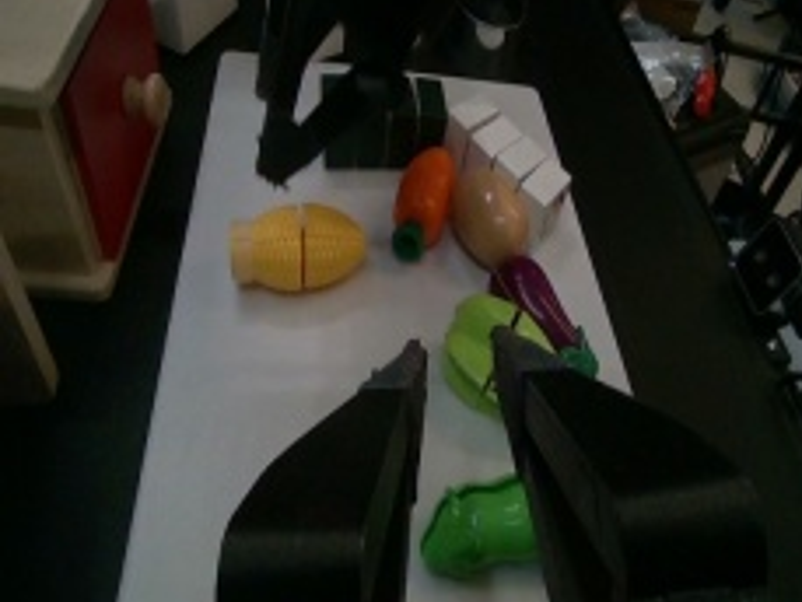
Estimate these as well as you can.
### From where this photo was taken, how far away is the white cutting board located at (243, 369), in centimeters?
28.7 centimeters

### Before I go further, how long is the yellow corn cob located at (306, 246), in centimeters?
6.9 centimeters

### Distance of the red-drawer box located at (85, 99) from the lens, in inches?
10.1 inches

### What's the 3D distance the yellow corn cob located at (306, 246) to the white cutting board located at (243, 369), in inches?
2.3 inches

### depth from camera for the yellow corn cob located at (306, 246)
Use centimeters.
29.8 centimeters

